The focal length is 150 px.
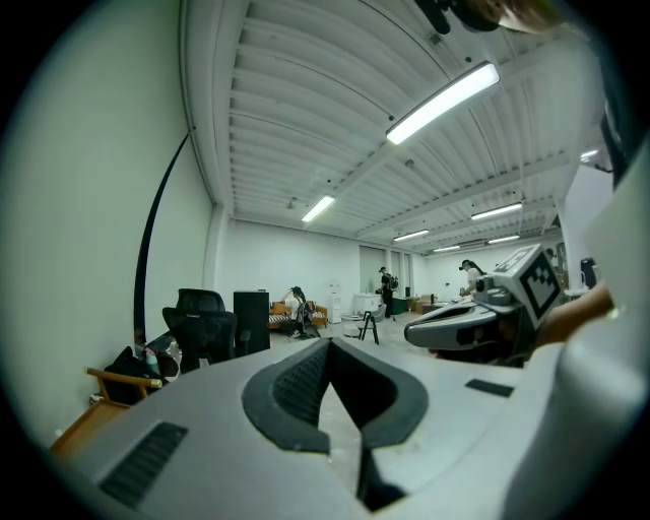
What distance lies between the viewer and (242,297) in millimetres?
1561

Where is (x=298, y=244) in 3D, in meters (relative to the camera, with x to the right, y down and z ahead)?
(-0.925, -0.491, 4.483)

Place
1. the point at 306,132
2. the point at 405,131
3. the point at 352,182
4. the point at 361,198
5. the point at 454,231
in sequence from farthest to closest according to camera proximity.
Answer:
1. the point at 454,231
2. the point at 361,198
3. the point at 352,182
4. the point at 306,132
5. the point at 405,131

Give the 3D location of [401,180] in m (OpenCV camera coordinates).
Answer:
(1.306, -1.455, 2.427)

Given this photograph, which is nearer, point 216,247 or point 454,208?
point 216,247

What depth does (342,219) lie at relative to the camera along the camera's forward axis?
433.3 centimetres

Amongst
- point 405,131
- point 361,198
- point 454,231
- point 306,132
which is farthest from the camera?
point 454,231

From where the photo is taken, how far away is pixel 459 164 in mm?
1741

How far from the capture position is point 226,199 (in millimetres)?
2685

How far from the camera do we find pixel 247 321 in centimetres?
154.7

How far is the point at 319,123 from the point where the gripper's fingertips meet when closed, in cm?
211.2

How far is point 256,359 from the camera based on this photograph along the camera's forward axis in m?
0.069

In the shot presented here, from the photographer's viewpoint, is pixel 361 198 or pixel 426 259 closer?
pixel 361 198

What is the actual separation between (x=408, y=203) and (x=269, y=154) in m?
3.038

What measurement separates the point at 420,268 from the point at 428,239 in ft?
4.583

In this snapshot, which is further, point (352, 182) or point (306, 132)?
point (352, 182)

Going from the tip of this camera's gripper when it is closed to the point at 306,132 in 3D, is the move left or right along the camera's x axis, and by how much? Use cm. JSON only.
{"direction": "left", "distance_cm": 29.1}

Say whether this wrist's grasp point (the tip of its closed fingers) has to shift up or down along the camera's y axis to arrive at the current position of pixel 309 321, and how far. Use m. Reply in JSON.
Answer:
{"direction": "down", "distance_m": 1.264}

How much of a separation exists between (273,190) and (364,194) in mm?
1856

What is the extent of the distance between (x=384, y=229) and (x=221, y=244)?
4.601 meters

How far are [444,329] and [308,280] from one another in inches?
173.44

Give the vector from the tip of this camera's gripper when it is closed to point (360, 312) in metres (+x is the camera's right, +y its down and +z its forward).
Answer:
(1.016, 1.664, 4.776)

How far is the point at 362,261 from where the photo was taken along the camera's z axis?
18.245 ft

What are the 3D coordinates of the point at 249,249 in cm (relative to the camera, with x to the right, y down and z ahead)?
(-211.3, -30.2, 377.9)

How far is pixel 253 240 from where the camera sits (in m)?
3.869

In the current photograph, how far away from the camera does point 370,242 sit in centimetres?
569.2

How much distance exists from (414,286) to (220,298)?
6249 mm
